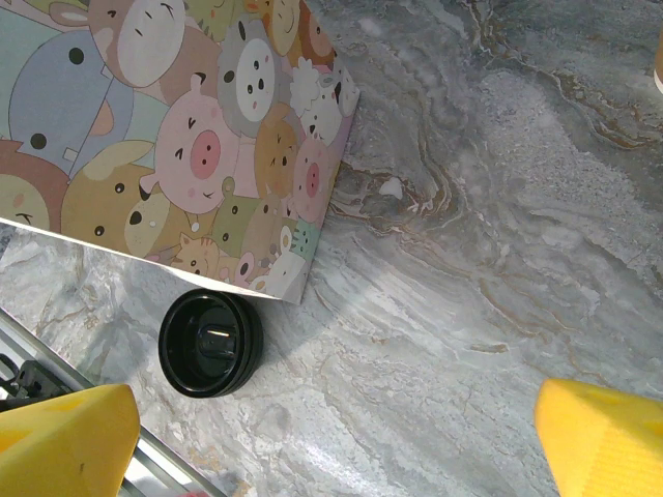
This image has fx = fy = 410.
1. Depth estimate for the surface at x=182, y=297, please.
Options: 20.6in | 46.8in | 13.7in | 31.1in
13.7in
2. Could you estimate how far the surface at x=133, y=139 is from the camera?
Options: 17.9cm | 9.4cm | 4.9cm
17.9cm
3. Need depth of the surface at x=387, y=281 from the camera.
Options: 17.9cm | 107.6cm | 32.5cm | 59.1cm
32.5cm
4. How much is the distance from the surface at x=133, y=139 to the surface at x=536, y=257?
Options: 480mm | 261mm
261mm
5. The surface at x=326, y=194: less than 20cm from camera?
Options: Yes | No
No
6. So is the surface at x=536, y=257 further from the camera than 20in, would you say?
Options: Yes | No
No
